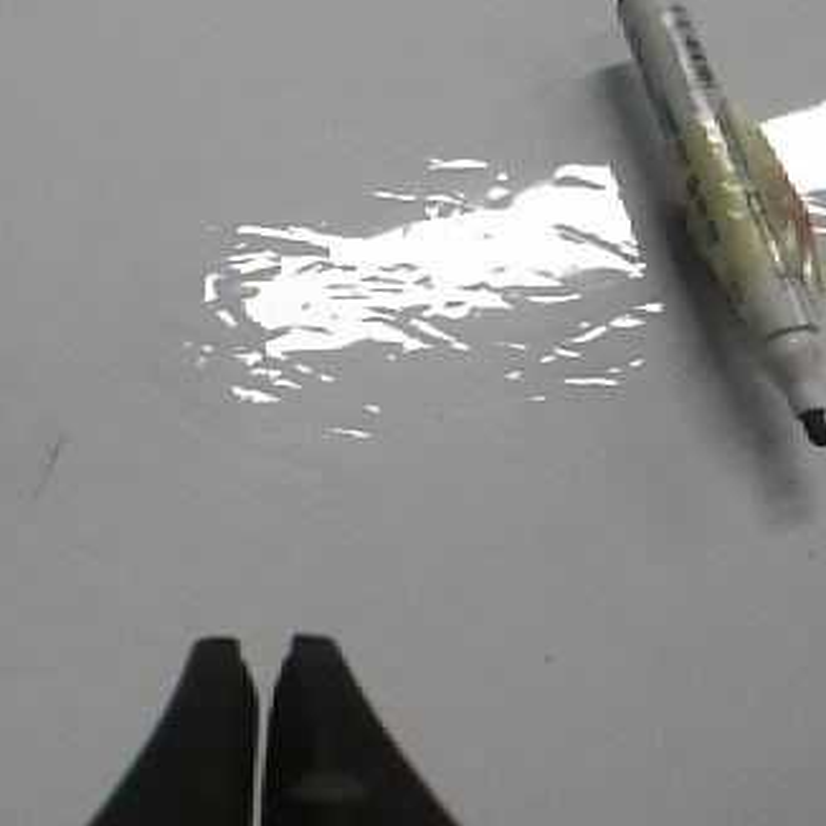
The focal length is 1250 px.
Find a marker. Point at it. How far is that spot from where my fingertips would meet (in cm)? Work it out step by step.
Where the fingertips would meet: pixel (258, 727), depth ≈ 11.6 cm
Marker: pixel (748, 219), depth ≈ 29.7 cm
Ahead = object depth - fingertip depth = 29.7 - 11.6 = 18.1 cm
Right of the fingertips ≈ 11.5 cm
Down from the fingertips ≈ -6.9 cm
Distance = √(ahead² + right² + down²) = √(18.1² + 11.5² + (-6.9)²) = 22.5 cm
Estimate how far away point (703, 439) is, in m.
0.295
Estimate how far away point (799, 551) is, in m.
0.282
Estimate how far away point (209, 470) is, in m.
0.305
